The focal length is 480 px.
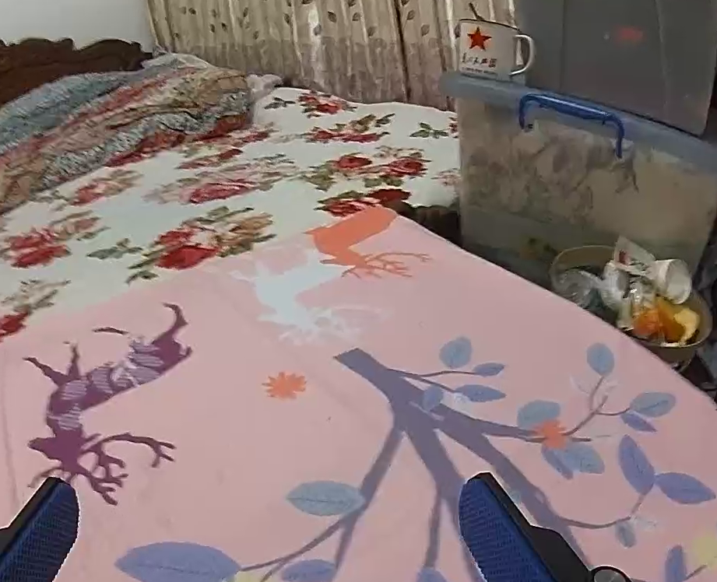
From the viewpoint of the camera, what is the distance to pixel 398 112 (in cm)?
137.3

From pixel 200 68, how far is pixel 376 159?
1016 millimetres

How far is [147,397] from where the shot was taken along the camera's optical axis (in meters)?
0.350

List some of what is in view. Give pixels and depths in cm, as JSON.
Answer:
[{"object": "pink leaf-print bedsheet", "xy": [285, 452], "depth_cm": 30.2}]

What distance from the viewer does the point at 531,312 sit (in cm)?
44.2

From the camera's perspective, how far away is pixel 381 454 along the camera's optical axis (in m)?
0.302

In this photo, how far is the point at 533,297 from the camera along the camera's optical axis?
46.4 centimetres

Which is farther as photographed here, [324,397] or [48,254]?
[48,254]

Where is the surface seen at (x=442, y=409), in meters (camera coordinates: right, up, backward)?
(0.063, -0.084, -0.339)

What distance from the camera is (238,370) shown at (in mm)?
379

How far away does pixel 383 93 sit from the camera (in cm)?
154.0

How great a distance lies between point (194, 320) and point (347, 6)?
1.399 meters

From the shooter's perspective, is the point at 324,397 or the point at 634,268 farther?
the point at 634,268

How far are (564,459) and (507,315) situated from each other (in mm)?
171

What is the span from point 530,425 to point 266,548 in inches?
7.97

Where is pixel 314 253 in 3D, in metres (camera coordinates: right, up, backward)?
(-0.052, 0.046, -0.578)

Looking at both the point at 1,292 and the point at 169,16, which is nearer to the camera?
the point at 1,292

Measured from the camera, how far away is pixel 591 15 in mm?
536
